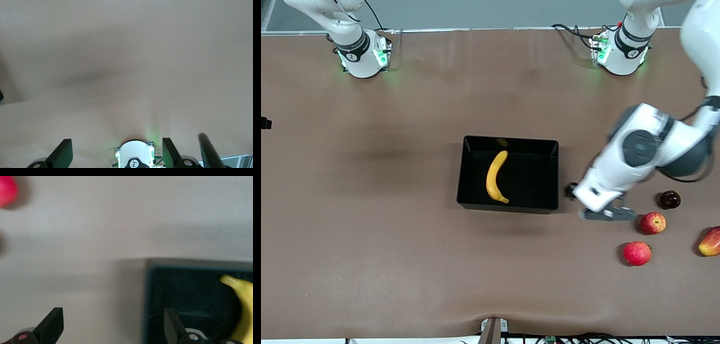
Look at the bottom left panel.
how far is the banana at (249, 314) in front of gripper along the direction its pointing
Approximately 0.145 metres.
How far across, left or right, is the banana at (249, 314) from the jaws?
0.241 metres to the right.
